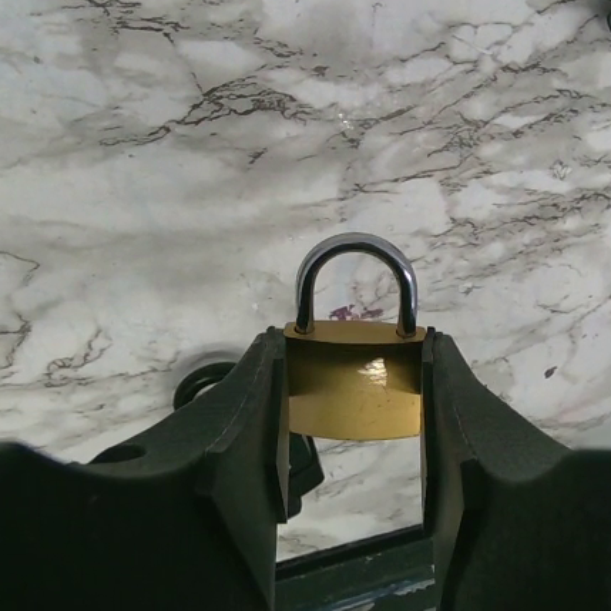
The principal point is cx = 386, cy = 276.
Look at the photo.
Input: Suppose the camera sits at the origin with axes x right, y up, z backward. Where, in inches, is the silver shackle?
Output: (-0.4, 0.3, -5.5)
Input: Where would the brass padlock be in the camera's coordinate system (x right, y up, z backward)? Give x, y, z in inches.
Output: (-0.4, -0.9, -5.6)
